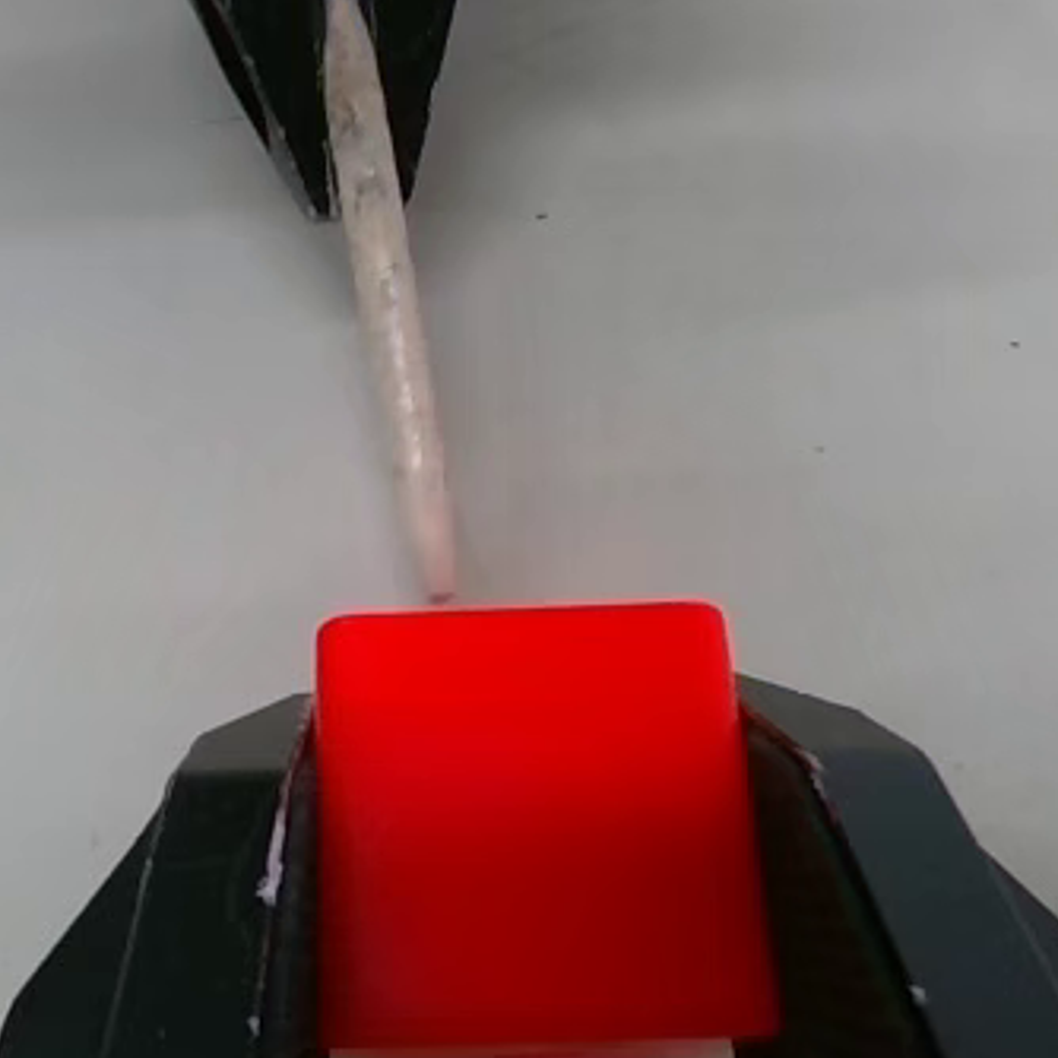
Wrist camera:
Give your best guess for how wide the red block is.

28 millimetres.

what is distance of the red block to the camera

79 millimetres.

